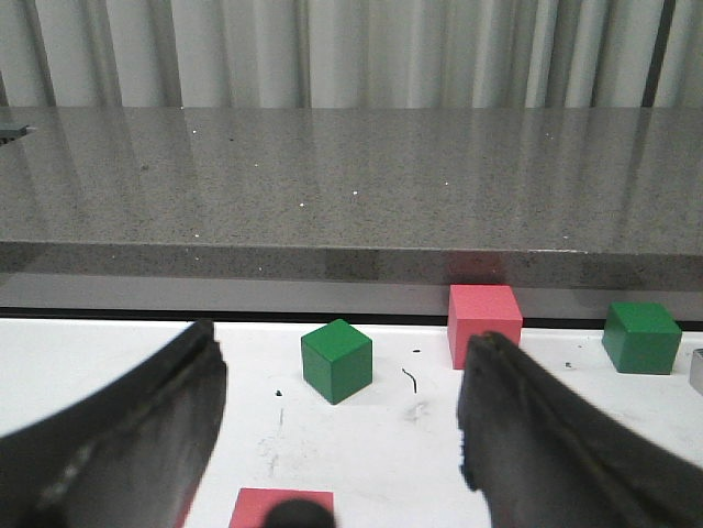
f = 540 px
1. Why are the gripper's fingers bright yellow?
They aren't yellow; the gripper's fingers are dark, almost black.
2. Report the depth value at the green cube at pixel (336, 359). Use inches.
18.3
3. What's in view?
Red, green and grey blocks on a white surface, a speckled dark surface behind them, a pale ridged backdrop, and dark gripper fingers.
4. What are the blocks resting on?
The blocks are resting on the white surface, in front of the speckled dark one.
